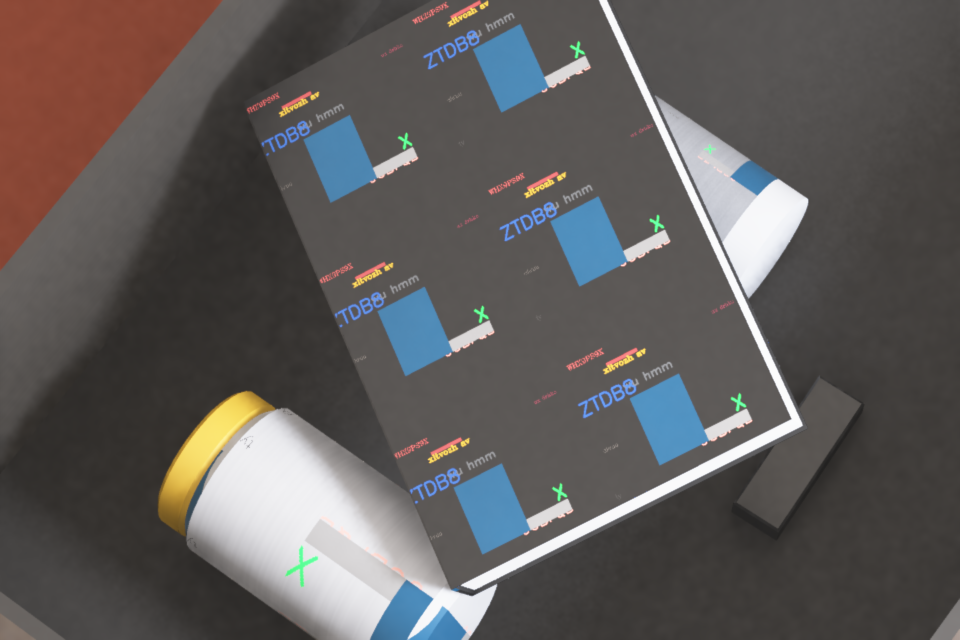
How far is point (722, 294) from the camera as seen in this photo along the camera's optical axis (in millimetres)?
1611

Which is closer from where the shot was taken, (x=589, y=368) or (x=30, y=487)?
(x=589, y=368)

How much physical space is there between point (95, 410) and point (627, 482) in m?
0.29

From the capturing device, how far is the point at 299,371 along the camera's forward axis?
5.859 ft

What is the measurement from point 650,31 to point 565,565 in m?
0.26

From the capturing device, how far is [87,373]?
5.861ft

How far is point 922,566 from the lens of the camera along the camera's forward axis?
1.75 m

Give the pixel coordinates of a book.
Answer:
[521, 275]

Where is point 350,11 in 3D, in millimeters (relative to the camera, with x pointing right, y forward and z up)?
(-59, 1808, 140)

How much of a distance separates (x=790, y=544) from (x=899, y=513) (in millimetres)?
51

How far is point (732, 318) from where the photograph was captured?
160.8 centimetres

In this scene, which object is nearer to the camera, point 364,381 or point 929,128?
point 364,381

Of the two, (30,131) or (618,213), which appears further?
(30,131)

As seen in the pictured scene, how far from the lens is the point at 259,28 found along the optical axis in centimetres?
170.5

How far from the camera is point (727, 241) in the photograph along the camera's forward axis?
1738 mm

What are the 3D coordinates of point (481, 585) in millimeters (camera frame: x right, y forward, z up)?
(1, 1651, -110)

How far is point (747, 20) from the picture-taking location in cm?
183.8

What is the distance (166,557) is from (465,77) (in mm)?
264
